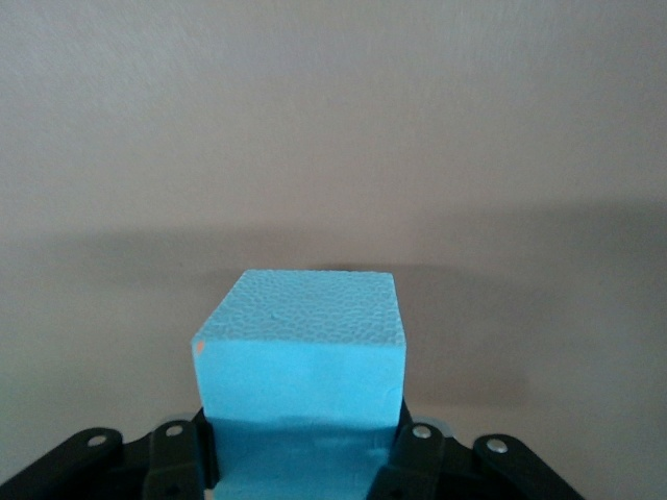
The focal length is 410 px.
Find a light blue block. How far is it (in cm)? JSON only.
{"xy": [299, 353], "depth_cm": 10.6}
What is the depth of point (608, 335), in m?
0.200
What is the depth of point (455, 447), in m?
0.114
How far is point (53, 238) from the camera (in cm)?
20.5
